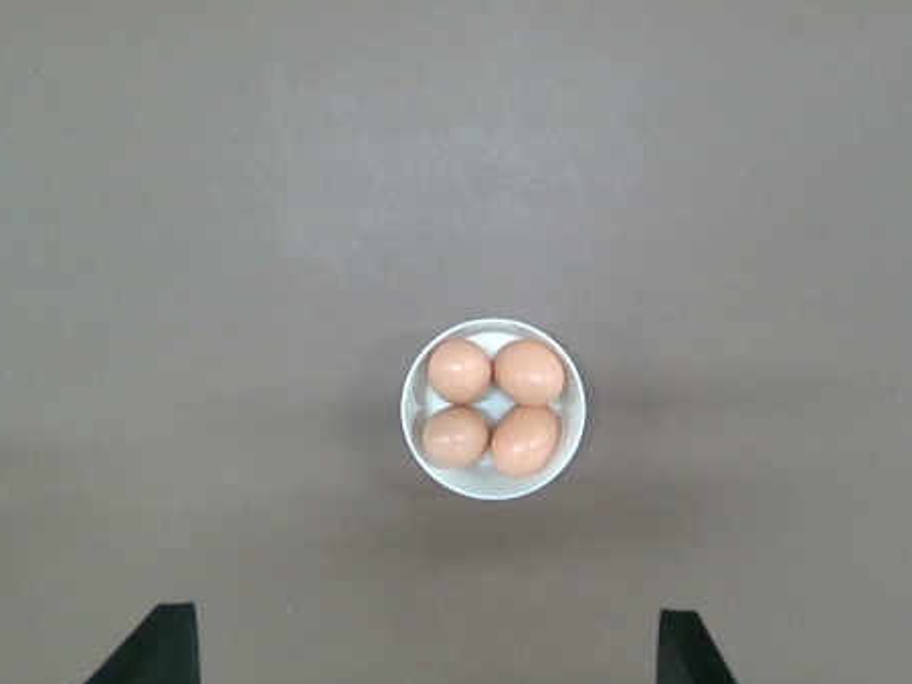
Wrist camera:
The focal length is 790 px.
What's the sideways correction so the jaws line up with the bowl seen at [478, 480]? Give it in cm.

Right 0.9 cm.

Estimate how much forward motion is left before the fingertips come level with the orange-brown egg seen at [456, 434]. Give it in cm.

34.4 cm.

if the hand moves 50 cm straight ahead, does it still fall short of the bowl
Answer yes or no.

No.

